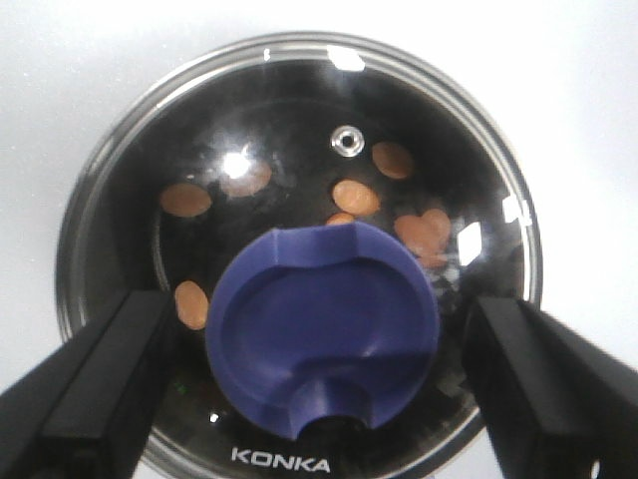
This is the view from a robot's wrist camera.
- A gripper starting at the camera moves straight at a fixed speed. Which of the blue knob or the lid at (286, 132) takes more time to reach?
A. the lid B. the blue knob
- A
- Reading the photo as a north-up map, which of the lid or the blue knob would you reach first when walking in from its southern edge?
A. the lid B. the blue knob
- B
